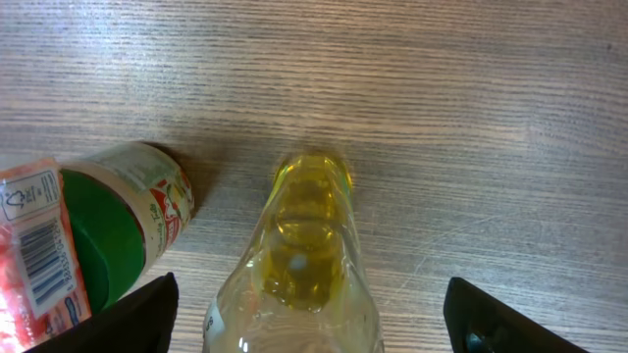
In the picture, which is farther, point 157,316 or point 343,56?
point 343,56

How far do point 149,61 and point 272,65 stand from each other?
0.069m

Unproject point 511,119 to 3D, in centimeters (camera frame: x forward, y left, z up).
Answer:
(17.5, -11.1, 3.1)

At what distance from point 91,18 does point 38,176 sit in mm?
120

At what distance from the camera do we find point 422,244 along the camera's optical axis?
0.201 meters

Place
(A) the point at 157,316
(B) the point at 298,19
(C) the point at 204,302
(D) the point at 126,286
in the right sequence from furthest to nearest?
(C) the point at 204,302 → (B) the point at 298,19 → (D) the point at 126,286 → (A) the point at 157,316

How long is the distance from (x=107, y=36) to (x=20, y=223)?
0.410 ft

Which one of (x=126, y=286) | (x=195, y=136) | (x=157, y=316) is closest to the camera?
(x=157, y=316)

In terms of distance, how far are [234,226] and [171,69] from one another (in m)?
0.100

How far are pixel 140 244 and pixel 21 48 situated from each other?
141mm

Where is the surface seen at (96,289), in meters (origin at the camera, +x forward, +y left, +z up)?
(0.118, 0.080, -0.043)

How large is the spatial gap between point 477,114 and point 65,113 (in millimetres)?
239

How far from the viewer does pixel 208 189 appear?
197mm

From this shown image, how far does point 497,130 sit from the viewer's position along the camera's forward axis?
0.177 m

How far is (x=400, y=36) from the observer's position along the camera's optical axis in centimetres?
16.6

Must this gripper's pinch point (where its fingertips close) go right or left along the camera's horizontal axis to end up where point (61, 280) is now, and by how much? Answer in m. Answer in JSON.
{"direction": "left", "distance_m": 0.084}

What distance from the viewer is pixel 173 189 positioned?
0.171 metres

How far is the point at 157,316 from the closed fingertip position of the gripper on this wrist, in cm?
4.2

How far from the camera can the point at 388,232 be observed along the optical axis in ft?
0.655

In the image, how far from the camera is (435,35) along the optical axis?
6.49 inches

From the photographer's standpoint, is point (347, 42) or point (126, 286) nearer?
point (126, 286)

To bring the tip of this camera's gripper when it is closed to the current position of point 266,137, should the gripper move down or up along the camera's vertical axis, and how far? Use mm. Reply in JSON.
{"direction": "up", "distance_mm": 57}

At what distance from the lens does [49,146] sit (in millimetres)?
195

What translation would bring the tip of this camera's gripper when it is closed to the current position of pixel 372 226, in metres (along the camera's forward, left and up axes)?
(0.104, -0.039, 0.003)

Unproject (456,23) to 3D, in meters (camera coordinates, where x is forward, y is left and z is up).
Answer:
(0.162, -0.075, 0.079)

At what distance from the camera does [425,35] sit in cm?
16.5
